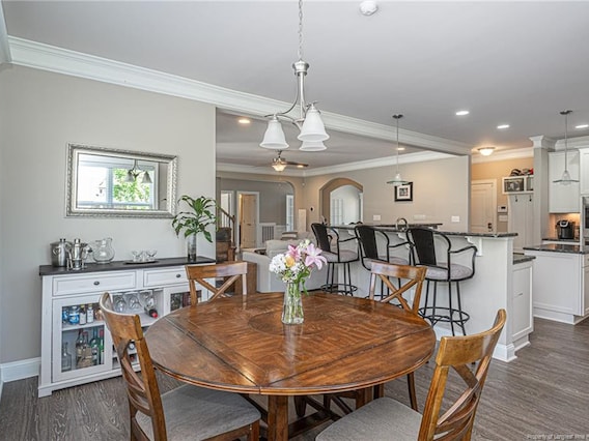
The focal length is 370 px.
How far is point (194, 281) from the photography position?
2499 mm

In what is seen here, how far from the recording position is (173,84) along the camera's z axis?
350 cm

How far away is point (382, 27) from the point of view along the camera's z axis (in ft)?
8.22

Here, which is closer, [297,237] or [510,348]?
[510,348]

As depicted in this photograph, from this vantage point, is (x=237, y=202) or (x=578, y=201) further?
(x=237, y=202)

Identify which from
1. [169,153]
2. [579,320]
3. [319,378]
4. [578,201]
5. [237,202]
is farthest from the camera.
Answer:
[237,202]

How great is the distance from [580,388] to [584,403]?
0.24 meters

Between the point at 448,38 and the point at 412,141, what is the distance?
3.31 m

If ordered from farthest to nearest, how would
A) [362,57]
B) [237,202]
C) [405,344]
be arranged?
[237,202] → [362,57] → [405,344]

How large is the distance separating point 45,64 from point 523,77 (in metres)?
4.12

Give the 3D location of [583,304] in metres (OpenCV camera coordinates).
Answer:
(3.34, 0.98, 4.13)

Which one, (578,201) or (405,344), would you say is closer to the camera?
(405,344)

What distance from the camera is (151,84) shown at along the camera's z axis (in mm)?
3402

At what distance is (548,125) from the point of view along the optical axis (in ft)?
17.1

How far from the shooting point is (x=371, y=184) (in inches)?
356

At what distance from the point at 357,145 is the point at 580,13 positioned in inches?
186

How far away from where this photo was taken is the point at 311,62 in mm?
3112

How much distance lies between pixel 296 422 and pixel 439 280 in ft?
6.22

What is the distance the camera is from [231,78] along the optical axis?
349 centimetres

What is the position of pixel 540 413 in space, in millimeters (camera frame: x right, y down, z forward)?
(1601, 1257, 2331)

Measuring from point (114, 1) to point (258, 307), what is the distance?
6.75 feet

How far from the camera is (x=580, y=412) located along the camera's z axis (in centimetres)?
233

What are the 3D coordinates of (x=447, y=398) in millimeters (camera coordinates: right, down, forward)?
(1095, 1271, 2587)
